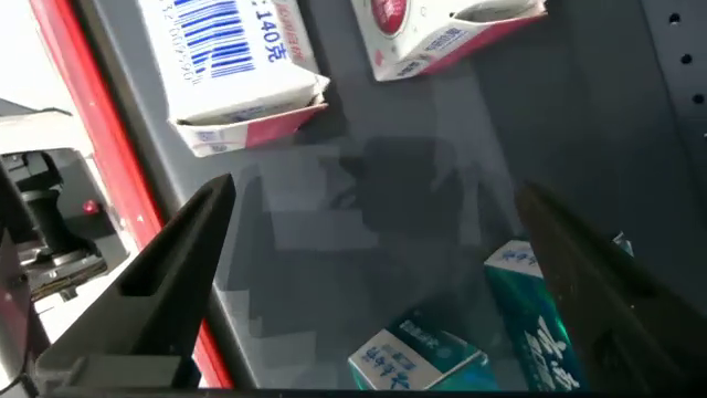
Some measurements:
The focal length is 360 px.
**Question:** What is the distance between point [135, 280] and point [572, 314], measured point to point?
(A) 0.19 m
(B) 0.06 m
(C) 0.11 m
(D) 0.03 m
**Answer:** C

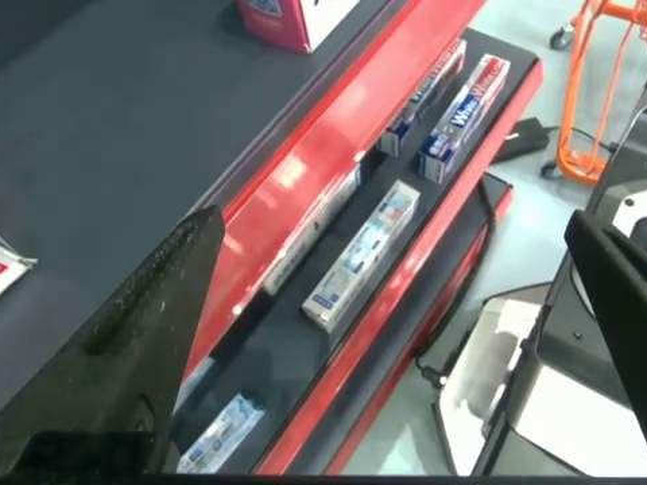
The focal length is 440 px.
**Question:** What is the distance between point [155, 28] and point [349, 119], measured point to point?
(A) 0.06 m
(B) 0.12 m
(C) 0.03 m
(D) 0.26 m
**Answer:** B

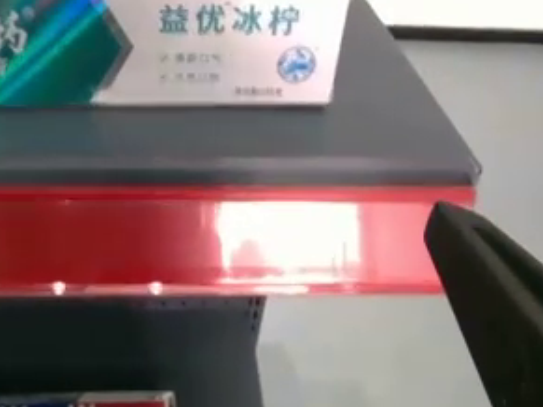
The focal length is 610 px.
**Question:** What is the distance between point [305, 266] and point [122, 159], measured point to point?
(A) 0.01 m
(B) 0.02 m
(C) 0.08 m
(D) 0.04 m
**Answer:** C

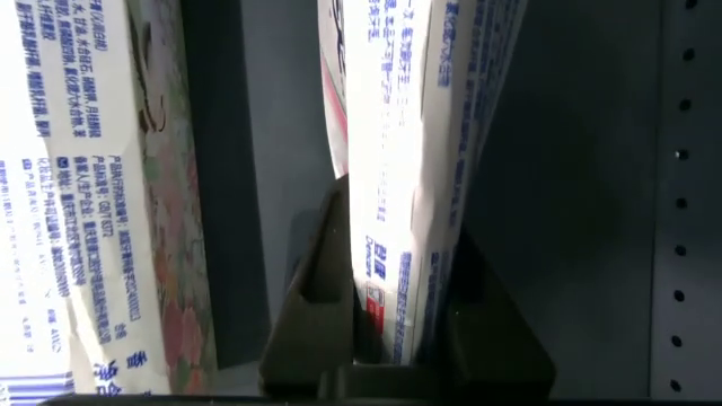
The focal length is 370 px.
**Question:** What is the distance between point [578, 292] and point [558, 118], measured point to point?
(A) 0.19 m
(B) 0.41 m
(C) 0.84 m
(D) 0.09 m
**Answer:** D

